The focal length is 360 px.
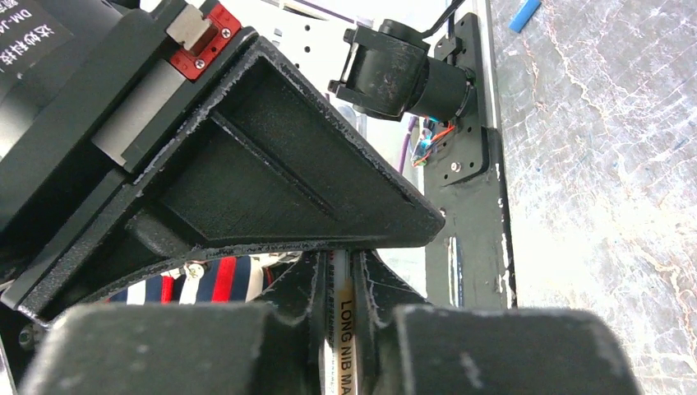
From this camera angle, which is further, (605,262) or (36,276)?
(605,262)

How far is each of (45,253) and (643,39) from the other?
340 millimetres

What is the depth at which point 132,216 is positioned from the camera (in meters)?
0.097

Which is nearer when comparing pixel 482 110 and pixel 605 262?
pixel 605 262

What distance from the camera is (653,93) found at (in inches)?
9.02

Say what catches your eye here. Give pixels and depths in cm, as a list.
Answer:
- black base rail (477, 182): 36.2 cm
- loose blue cap (523, 15): 33.8 cm

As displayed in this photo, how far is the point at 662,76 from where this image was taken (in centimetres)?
22.6

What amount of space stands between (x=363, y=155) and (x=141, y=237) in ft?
0.224

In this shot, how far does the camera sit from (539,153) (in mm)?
300

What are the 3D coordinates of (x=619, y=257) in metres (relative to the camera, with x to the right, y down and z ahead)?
(0.179, 0.039, 0.231)

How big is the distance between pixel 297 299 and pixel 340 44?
293mm

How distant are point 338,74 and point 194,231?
260 mm

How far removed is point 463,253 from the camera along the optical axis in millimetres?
362

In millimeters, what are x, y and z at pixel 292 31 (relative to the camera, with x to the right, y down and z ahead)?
(-50, -152, 321)

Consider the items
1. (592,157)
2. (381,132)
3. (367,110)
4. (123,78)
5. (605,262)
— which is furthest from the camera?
(381,132)

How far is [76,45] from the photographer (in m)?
0.092

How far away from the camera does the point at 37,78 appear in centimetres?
8.8

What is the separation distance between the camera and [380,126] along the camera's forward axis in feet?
1.893
